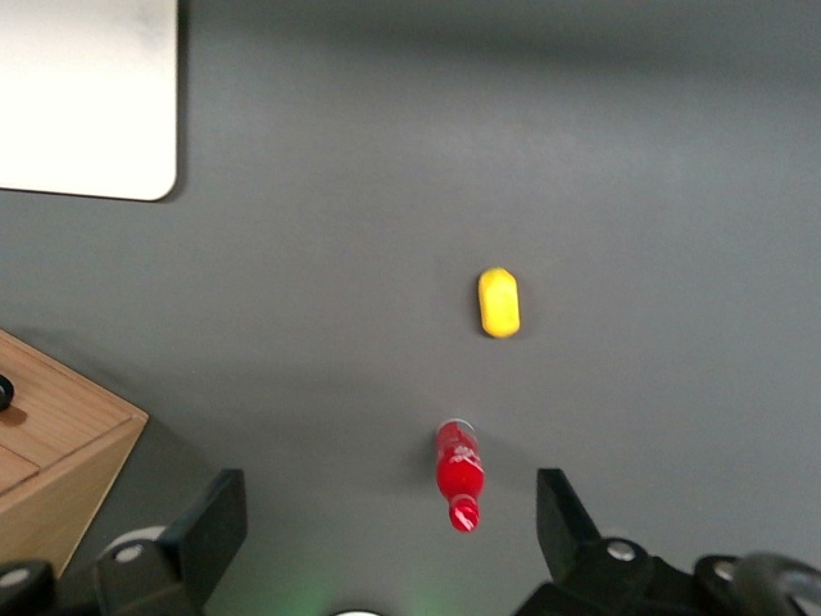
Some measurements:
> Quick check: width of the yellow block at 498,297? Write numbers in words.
Four centimetres.
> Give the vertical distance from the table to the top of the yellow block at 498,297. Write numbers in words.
Four centimetres.
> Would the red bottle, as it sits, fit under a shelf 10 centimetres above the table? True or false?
False.
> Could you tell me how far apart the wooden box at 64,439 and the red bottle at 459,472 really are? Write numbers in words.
Forty-two centimetres.
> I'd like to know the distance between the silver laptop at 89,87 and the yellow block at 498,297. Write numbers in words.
Fifty-four centimetres.
